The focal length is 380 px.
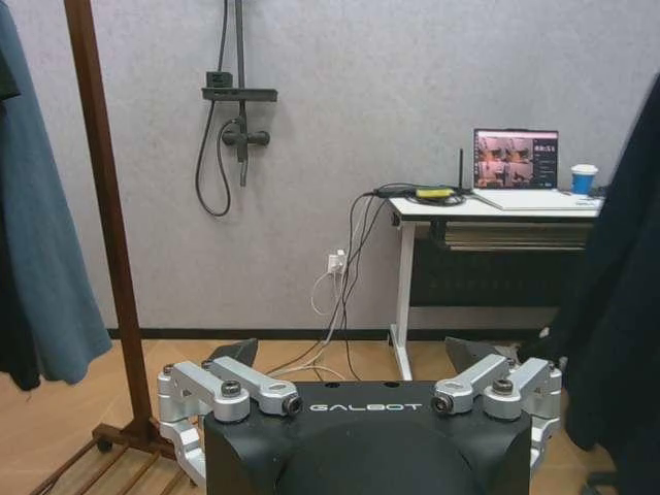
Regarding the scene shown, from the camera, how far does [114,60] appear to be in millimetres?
1381

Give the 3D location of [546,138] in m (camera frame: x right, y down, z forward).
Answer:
(0.840, -0.392, 1.391)

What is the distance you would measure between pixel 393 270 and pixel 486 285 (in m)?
0.39

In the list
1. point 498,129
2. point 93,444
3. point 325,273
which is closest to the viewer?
point 93,444

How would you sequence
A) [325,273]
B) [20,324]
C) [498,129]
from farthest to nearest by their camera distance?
[325,273] → [498,129] → [20,324]

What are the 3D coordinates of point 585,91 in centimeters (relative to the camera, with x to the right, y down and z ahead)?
(106.3, -61.5, 149.4)

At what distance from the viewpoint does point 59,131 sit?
1450mm

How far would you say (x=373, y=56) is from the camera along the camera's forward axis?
141.8 centimetres

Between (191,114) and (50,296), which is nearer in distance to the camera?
(50,296)

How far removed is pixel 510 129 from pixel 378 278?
2.616ft

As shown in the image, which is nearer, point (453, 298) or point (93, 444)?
point (93, 444)

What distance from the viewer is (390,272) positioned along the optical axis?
1.68 m

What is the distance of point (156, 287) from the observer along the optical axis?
5.517ft

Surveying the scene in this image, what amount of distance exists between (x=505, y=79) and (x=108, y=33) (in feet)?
4.99

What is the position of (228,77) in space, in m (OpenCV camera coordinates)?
(-0.345, -0.605, 1.358)

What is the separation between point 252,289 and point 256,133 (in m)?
0.68

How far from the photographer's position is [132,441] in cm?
107.4

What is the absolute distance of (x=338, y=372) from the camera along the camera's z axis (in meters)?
1.53

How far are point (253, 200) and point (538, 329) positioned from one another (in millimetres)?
1475

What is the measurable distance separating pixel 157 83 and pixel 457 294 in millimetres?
1439

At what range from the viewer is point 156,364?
1.55 metres

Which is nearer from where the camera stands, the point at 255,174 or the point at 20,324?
the point at 20,324

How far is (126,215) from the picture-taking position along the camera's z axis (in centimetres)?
157.3
